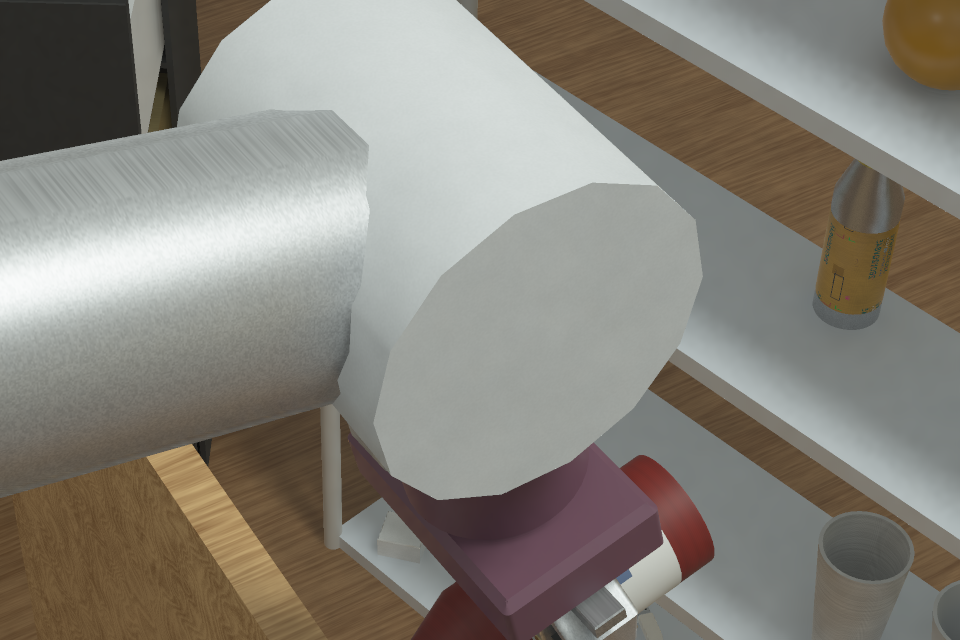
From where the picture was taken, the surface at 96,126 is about 63 inches away.
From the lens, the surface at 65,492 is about 42 inches away.
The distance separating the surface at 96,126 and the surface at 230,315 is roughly 45 inches.
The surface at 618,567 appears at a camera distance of 26 inches.
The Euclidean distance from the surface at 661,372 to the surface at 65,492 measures 48 inches.
